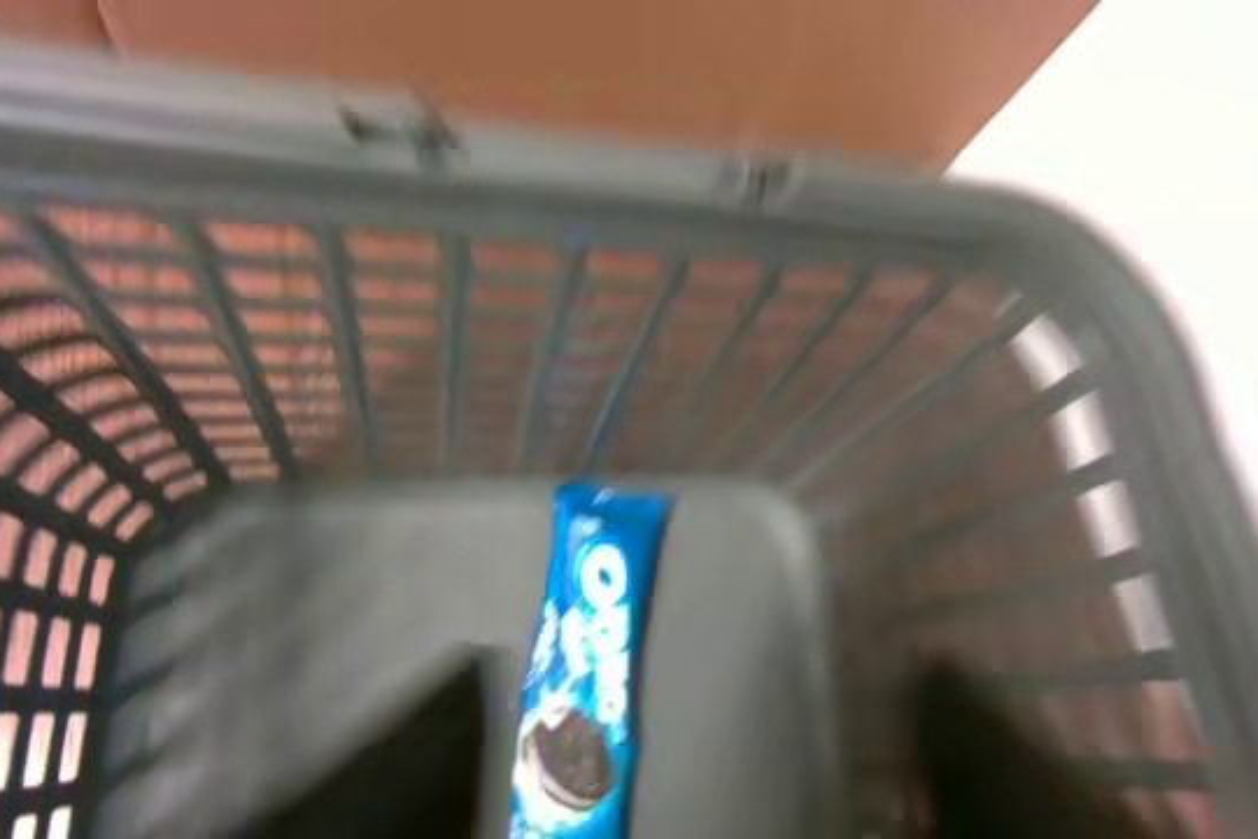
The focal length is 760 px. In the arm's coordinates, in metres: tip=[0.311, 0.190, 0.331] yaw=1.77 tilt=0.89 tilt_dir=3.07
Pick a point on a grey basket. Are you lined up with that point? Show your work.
Grey basket: at (359, 304)
Going straight down, the gripper lands at: (493, 716)
Offset right in the image ≈ -0.071 m
Offset up in the image ≈ 0.128 m
Image right, in the arm's axes = (cos(yaw), sin(yaw)) = (cos(1.77), sin(1.77)) = (-0.198, 0.980)
Image up, in the arm's axes = (-sin(yaw), cos(yaw)) = (-0.980, -0.198)
Move = offset right × image right + offset up × image up = -0.071 × (-0.198, 0.980) + 0.128 × (-0.980, -0.198) = (-0.111, -0.095) m
New position = tip + move = (0.311, 0.190) + (-0.111, -0.095) = (0.200, 0.095) m
Length of the move = √((-0.111)² + (-0.095)²) = 0.146 m
Lined up (within 0.02 m)? 0.146 ≥ 0.02, so no
